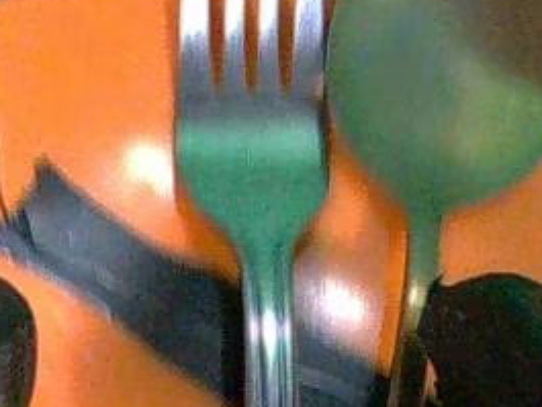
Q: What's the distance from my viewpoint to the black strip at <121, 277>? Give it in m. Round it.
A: 0.12 meters
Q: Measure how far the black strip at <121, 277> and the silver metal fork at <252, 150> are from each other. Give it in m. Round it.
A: 0.03 meters
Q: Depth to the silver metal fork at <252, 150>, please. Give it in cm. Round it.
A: 13 centimeters
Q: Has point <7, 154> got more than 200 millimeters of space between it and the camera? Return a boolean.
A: false
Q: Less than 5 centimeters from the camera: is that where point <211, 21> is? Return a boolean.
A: false
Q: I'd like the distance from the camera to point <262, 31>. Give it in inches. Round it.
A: 5 inches
